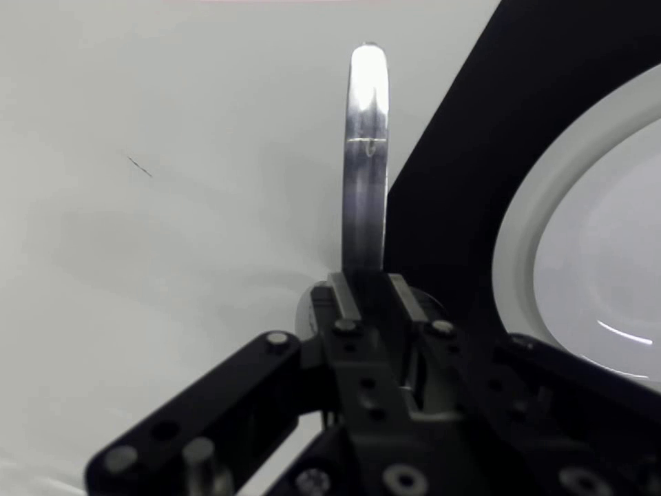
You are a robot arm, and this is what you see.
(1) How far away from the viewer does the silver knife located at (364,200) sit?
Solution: About 16.5 centimeters
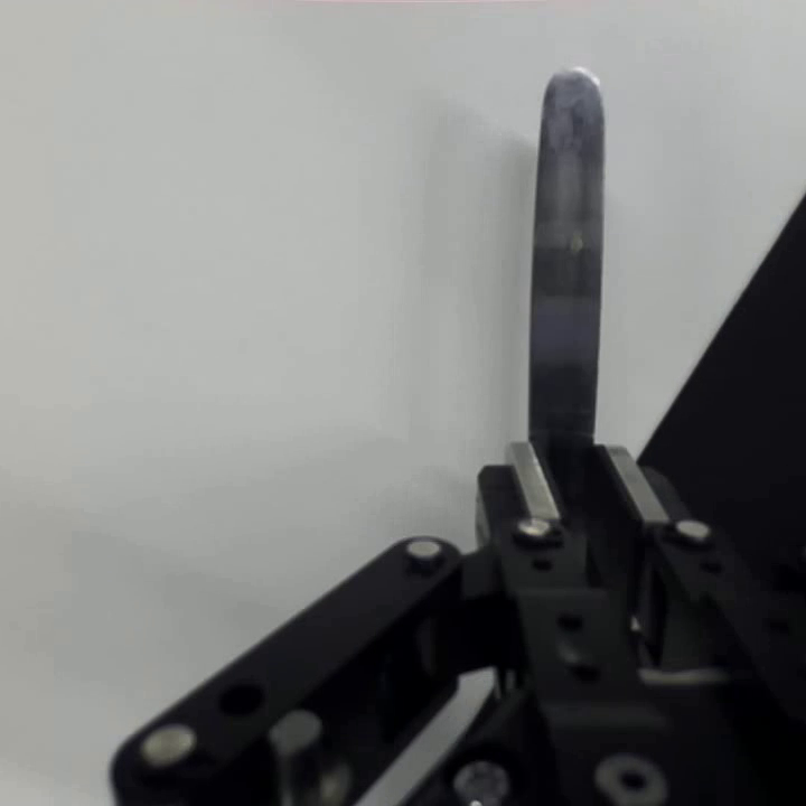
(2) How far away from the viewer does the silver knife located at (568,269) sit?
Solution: About 16.4 centimeters
